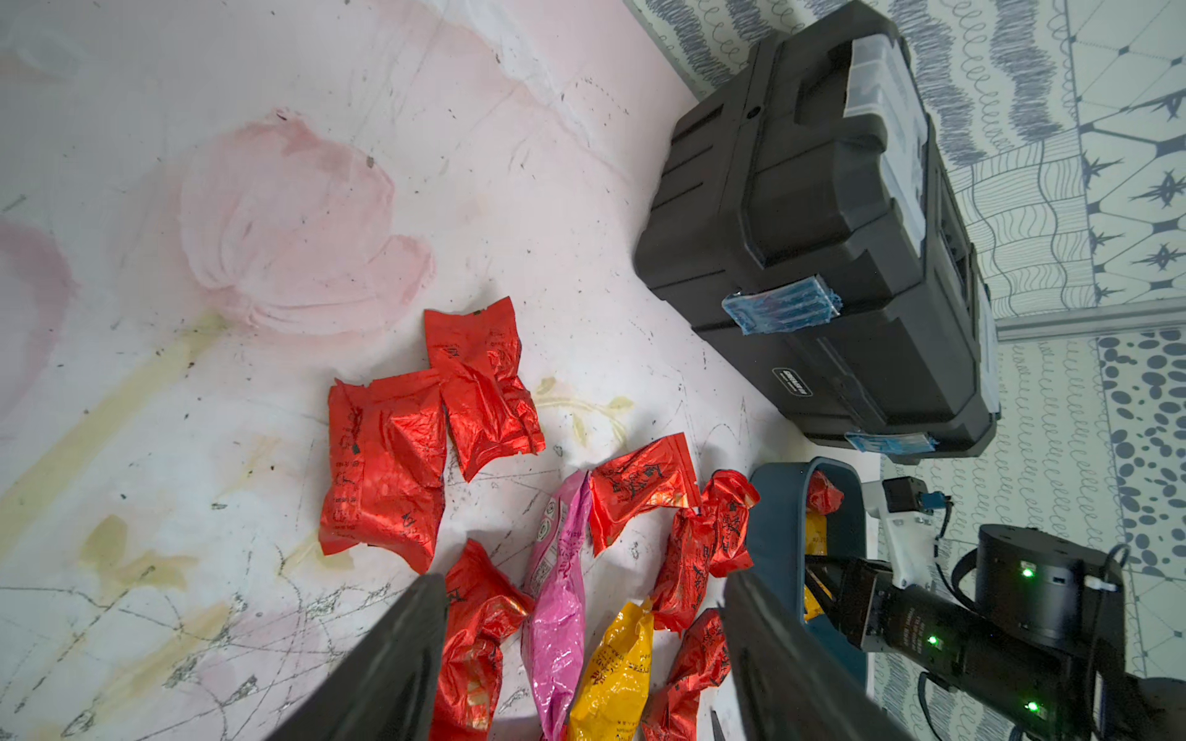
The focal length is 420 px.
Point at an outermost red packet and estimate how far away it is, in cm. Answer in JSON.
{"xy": [702, 659], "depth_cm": 33.7}
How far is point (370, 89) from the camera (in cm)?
24.1
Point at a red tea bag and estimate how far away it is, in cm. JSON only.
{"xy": [488, 606], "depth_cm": 22.3}
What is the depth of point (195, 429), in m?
0.18
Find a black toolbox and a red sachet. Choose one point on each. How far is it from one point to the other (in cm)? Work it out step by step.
Black toolbox: at (776, 207), depth ~ 26.1 cm
Red sachet: at (385, 498), depth ~ 19.7 cm
Difference in the image plane ~ 26.3 cm
Depth difference = 26.1 - 19.7 = 6.4 cm
Straight-line distance = sqrt(difference in the image plane**2 + depth difference**2) = sqrt(26.3**2 + 6.4**2) = 27.1 cm
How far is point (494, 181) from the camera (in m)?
0.29
